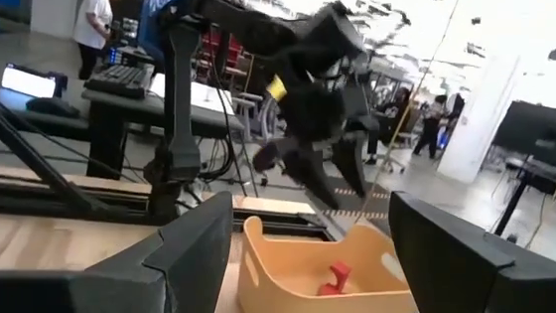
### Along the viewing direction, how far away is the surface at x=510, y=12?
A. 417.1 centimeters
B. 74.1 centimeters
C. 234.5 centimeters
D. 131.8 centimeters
A

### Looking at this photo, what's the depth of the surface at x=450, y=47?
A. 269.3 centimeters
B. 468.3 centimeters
B

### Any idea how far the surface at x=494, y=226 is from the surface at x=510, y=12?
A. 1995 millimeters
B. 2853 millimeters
B

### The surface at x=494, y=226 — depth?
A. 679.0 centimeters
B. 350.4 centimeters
B

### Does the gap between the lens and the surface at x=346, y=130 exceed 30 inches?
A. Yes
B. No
B

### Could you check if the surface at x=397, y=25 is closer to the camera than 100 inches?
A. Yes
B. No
B

